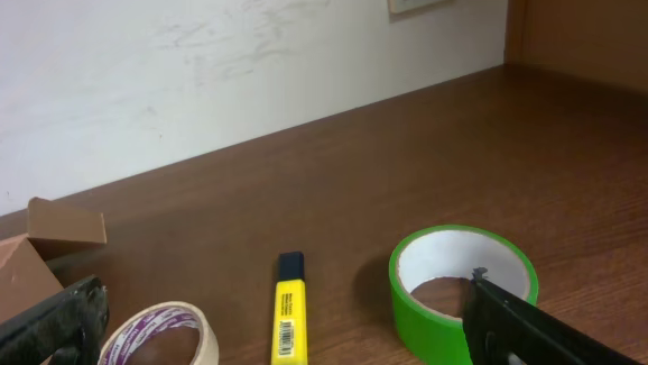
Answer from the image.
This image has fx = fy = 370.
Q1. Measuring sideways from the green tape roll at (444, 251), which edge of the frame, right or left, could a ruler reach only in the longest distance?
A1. Left

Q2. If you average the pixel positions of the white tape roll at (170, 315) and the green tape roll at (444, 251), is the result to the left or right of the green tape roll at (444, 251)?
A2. Left

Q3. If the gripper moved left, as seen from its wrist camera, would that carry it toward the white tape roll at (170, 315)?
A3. Yes

